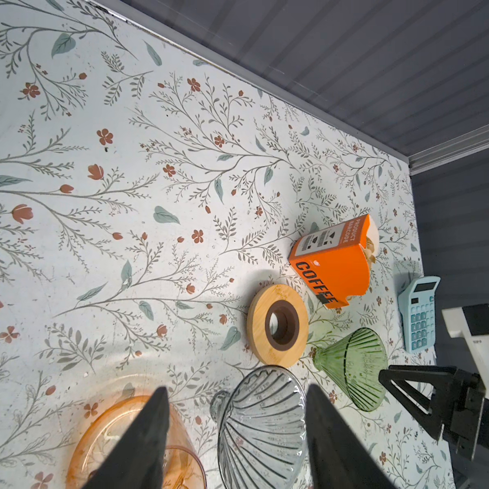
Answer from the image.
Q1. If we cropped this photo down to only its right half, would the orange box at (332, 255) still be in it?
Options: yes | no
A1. yes

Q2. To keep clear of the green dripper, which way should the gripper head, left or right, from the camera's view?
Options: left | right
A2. left

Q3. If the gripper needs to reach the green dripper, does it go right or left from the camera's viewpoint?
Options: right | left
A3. right

